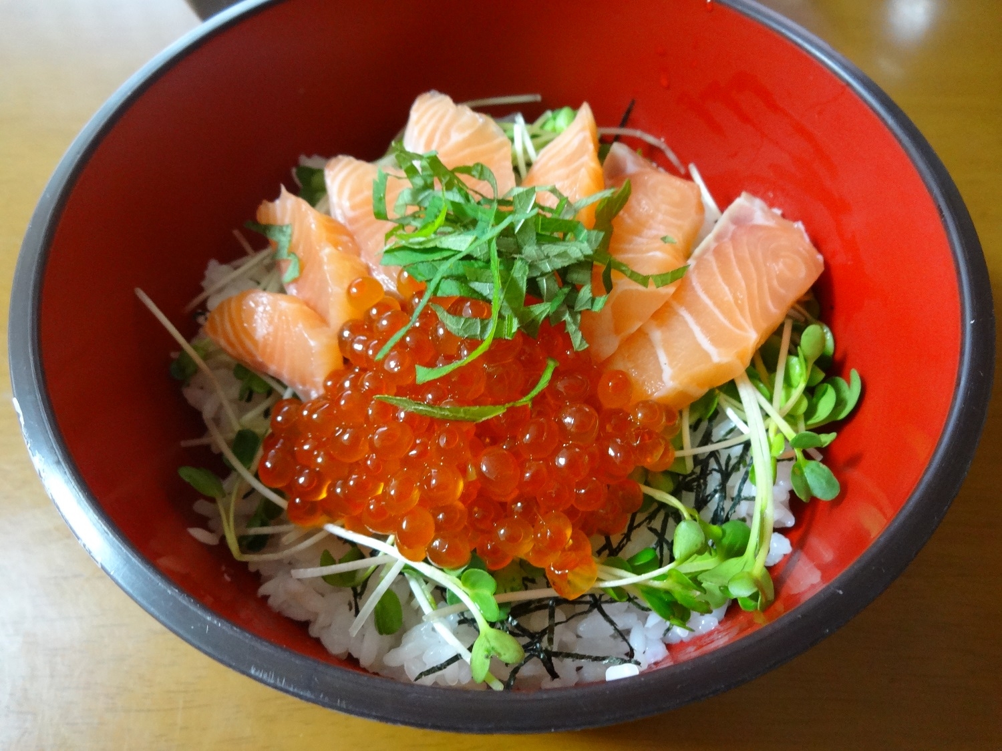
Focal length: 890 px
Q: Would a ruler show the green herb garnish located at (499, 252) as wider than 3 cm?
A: Yes
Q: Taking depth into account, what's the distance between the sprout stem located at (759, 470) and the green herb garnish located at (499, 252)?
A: 6.3 cm
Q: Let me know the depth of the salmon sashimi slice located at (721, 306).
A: 17.2 cm
